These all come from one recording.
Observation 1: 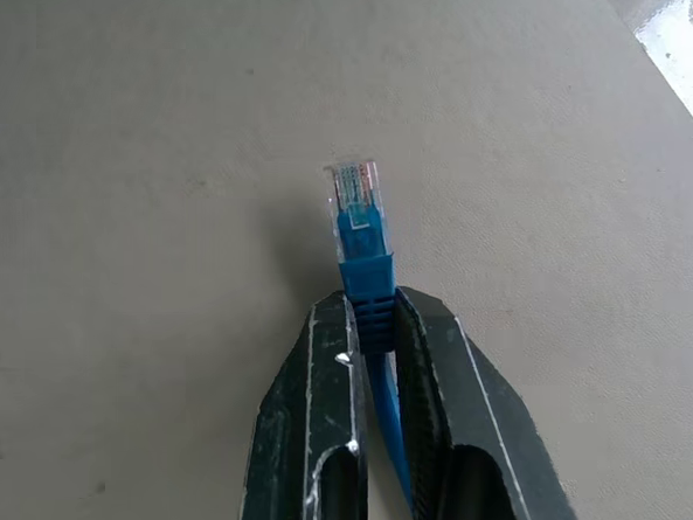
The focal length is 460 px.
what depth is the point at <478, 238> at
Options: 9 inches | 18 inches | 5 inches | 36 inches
5 inches

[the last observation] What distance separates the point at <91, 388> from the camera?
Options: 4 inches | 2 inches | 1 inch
4 inches

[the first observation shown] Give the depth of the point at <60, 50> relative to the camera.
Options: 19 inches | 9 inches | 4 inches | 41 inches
4 inches

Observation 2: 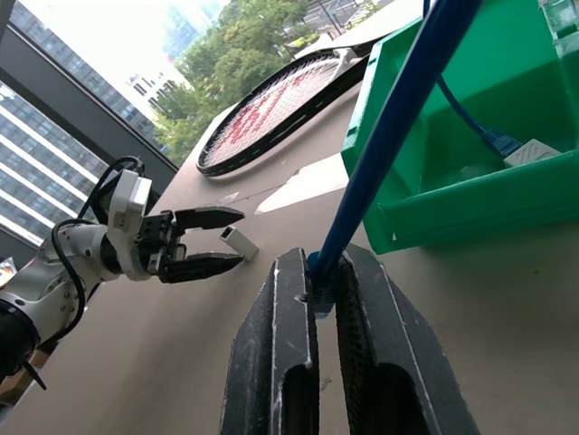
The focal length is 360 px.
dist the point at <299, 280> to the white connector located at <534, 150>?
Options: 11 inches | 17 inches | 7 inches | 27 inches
7 inches

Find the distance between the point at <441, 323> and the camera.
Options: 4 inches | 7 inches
7 inches

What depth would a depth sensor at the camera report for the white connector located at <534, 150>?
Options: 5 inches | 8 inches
8 inches

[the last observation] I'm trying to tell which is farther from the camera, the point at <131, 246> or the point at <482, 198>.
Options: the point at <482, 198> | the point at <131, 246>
the point at <131, 246>

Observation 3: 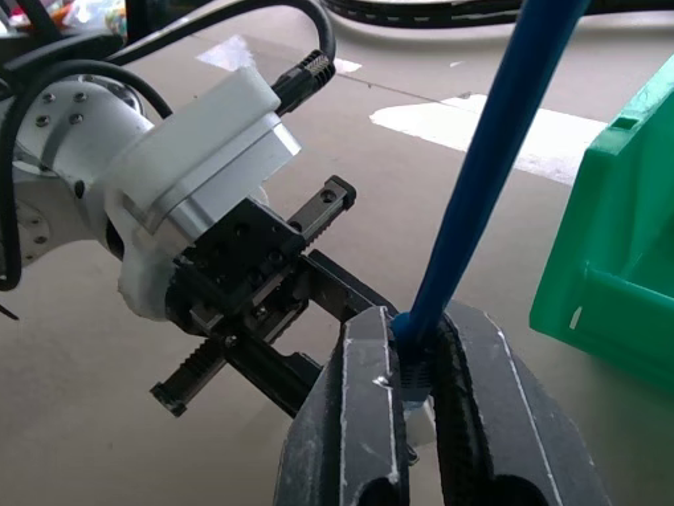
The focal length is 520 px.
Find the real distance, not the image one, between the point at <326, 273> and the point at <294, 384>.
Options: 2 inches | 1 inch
2 inches

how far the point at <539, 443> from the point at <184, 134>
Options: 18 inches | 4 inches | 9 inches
4 inches

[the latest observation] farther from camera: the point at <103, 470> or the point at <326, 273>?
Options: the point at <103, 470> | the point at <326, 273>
the point at <103, 470>

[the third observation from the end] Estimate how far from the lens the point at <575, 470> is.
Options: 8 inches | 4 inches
4 inches

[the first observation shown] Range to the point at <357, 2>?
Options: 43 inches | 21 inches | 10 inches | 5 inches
5 inches

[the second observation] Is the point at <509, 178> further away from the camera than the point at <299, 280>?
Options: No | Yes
Yes

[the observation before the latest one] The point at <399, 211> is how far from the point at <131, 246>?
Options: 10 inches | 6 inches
10 inches

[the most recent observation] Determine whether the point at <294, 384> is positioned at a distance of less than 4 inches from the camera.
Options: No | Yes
No

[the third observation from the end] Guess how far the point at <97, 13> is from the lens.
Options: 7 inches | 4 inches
4 inches

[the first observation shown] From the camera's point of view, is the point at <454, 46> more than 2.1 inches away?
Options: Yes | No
Yes

